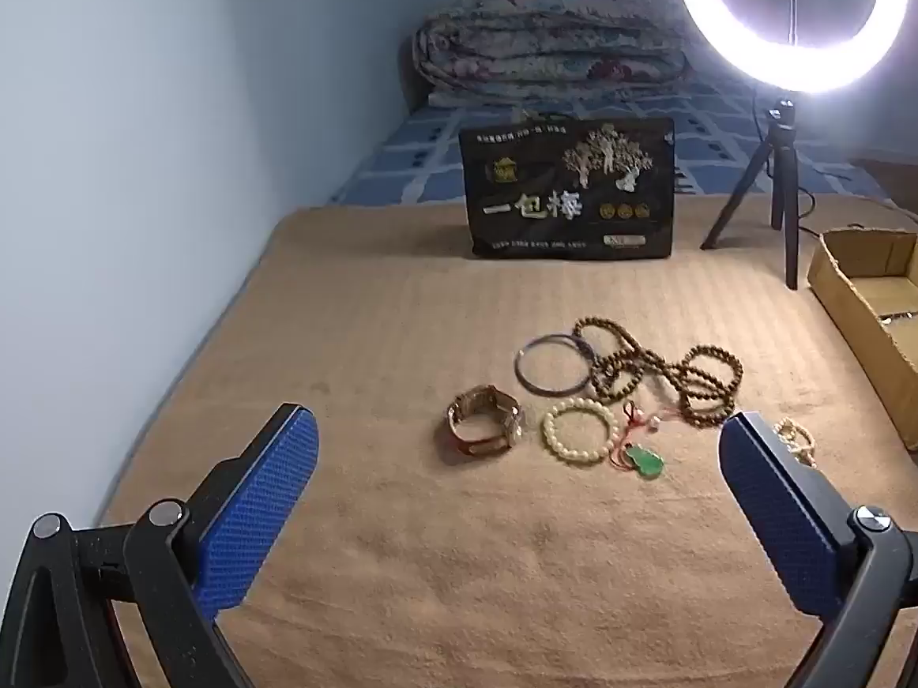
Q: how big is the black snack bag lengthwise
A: around 0.234 meters
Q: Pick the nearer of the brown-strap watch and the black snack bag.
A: the brown-strap watch
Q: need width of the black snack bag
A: around 0.156 meters
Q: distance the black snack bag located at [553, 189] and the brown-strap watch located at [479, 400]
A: around 0.262 meters
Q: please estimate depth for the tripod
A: around 0.467 meters
